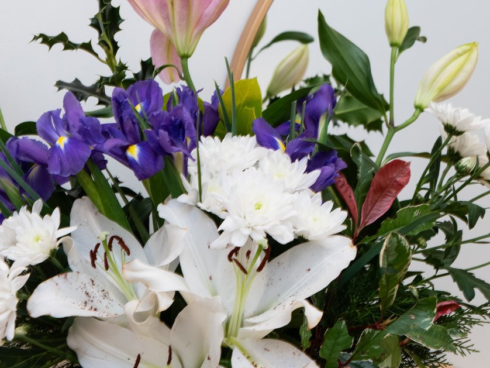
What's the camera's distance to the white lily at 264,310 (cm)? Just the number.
78.7
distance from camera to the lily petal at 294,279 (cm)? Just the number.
78.3
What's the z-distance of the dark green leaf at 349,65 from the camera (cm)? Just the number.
98.7
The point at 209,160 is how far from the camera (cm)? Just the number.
77.4
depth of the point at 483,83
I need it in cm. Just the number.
115.7
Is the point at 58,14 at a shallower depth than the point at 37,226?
No
